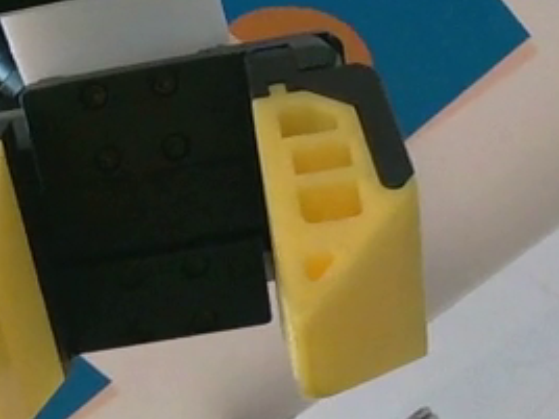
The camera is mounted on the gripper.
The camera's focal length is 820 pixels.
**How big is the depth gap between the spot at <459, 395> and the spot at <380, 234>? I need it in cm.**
about 54.4cm

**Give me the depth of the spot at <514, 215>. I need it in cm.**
about 81.9cm

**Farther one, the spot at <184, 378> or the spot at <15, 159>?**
the spot at <184, 378>

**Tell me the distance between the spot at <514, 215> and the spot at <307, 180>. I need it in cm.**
about 70.6cm

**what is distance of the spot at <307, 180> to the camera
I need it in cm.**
about 14.8cm

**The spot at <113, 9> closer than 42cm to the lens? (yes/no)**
yes

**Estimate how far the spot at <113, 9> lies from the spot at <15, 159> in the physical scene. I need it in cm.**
about 4.0cm

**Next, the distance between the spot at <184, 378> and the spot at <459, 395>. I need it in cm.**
about 31.9cm

